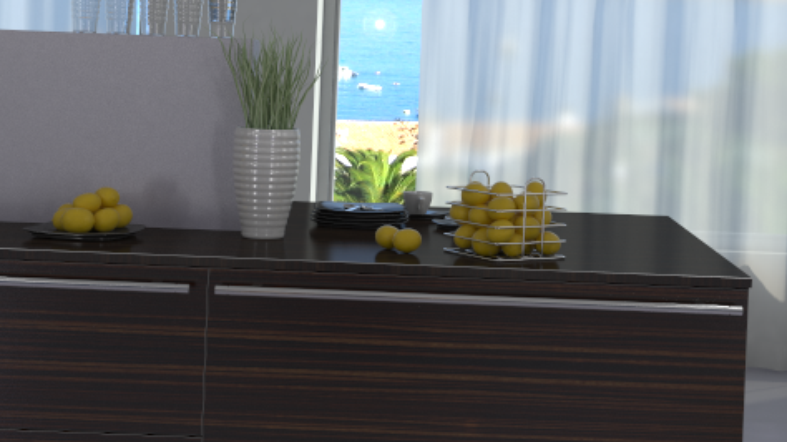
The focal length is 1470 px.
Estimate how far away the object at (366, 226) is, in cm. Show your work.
Opposite edges: (314, 227), (407, 220)
Actual size ≈ 23.3 cm
Size in the image = √((407 - 314)² + (227 - 220)²) = 93 px
Depth = focal length · actual size / size in the image = 1470 · 23.3 / 93 = 368.3 cm
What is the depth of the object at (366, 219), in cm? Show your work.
Opposite edges: (312, 220), (408, 220)
Actual size ≈ 23.7 cm
Size in the image = 408 - 312 = 96 px
Depth = focal length · actual size / size in the image = 1470 · 23.7 / 96 = 362.9 cm
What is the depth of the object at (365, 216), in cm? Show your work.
Opposite edges: (311, 216), (407, 219)
Actual size ≈ 23.8 cm
Size in the image = √((407 - 311)² + (219 - 216)²) = 96 px
Depth = focal length · actual size / size in the image = 1470 · 23.8 / 96 = 364.4 cm
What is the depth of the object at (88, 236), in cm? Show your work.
Opposite edges: (25, 228), (146, 228)
Actual size ≈ 26.5 cm
Size in the image = 146 - 25 = 121 px
Depth = focal length · actual size / size in the image = 1470 · 26.5 / 121 = 321.9 cm
